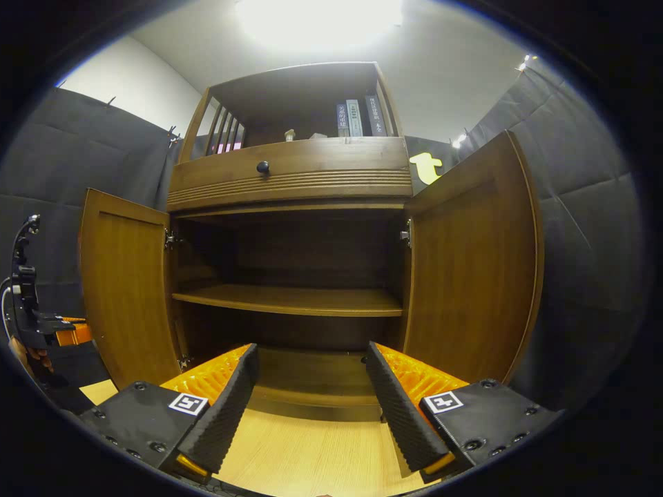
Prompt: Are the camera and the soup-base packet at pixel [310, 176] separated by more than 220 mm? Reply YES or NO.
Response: I can't see the soup-base packet here.

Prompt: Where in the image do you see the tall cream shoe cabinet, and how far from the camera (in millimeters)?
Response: There isn't a tall cream shoe cabinet in this view.

